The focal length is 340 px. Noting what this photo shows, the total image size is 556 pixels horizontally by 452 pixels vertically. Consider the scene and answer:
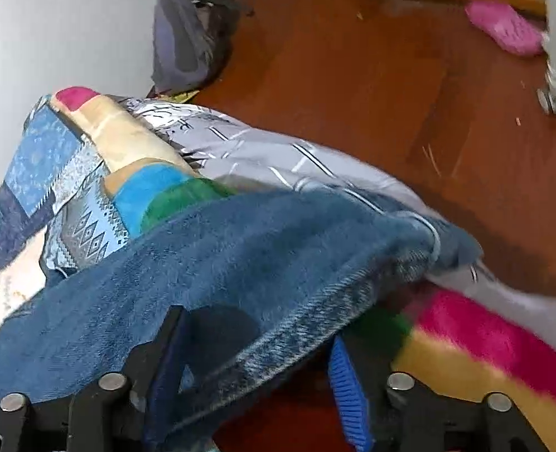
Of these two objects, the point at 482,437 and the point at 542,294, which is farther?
the point at 542,294

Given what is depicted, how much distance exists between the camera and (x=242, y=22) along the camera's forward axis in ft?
4.314

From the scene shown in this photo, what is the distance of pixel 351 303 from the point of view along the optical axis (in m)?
0.105

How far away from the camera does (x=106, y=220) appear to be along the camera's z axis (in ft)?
0.723

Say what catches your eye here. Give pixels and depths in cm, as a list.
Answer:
- wooden floor (374, 75): 82.1 cm

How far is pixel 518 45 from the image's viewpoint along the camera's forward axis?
549 millimetres

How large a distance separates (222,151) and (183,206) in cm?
25.6

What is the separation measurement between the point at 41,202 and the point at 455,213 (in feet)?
2.618

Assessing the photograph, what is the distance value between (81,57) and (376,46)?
115.2cm

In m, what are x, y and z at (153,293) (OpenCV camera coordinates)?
(-0.049, 0.027, 0.128)

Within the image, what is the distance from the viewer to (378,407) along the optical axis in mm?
70

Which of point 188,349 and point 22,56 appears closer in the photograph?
point 188,349

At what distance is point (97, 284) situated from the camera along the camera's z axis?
5.65 inches

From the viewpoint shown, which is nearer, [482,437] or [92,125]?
[482,437]

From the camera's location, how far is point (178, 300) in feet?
0.394

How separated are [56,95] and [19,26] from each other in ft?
2.495

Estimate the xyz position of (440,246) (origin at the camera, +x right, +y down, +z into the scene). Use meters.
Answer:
(0.066, 0.008, 0.129)

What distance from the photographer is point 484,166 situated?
23.19 inches
